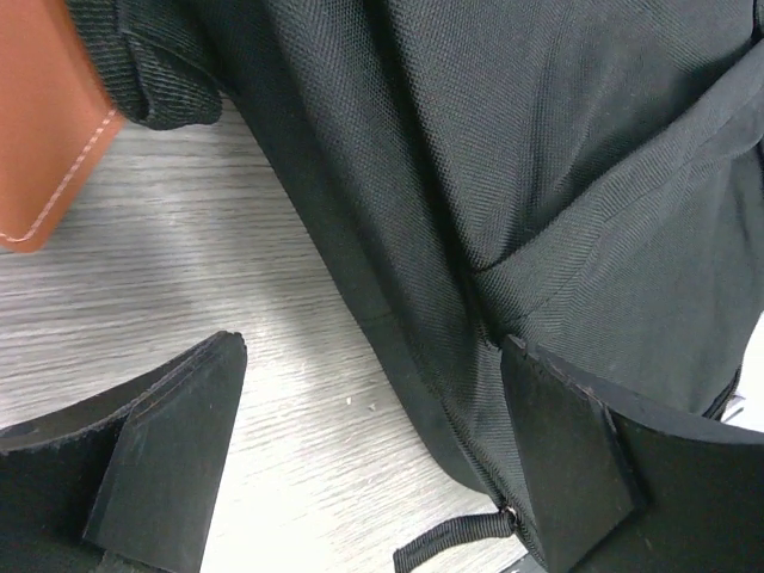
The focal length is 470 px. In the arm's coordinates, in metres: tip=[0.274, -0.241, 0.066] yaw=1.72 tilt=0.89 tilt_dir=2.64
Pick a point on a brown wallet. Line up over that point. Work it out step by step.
Brown wallet: at (60, 119)
Going straight down, the gripper lands at: (298, 313)
Gap right in the picture ≈ -0.074 m
Gap up in the picture ≈ 0.066 m
Picture right, in the arm's axes = (cos(yaw), sin(yaw)) = (cos(1.72), sin(1.72)) = (-0.149, 0.989)
Picture up, in the arm's axes = (-sin(yaw), cos(yaw)) = (-0.989, -0.149)
Move = gap right * picture right + gap up * picture up = -0.074 * (-0.149, 0.989) + 0.066 * (-0.989, -0.149) = (-0.054, -0.083) m
Target = tip + move = (0.274, -0.241) + (-0.054, -0.083) = (0.220, -0.324) m
Length of the move = sqrt((-0.054)^2 + (-0.083)^2) = 0.099 m
Already lined up (within 0.02 m)? 0.099 >= 0.02, so no
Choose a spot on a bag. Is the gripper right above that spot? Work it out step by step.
Bag: at (521, 182)
Going straight down, the gripper lands at: (298, 313)
Gap right in the picture ≈ 0.034 m
Gap up in the picture ≈ 0.052 m
Picture right, in the arm's axes = (cos(yaw), sin(yaw)) = (cos(1.72), sin(1.72)) = (-0.149, 0.989)
Picture up, in the arm's axes = (-sin(yaw), cos(yaw)) = (-0.989, -0.149)
Move = gap right * picture right + gap up * picture up = 0.034 * (-0.149, 0.989) + 0.052 * (-0.989, -0.149) = (-0.056, 0.026) m
Target = tip + move = (0.274, -0.241) + (-0.056, 0.026) = (0.218, -0.215) m
Length of the move = sqrt((-0.056)^2 + 0.026^2) = 0.062 m
Lined up (within 0.02 m)? 0.062 >= 0.02, so no
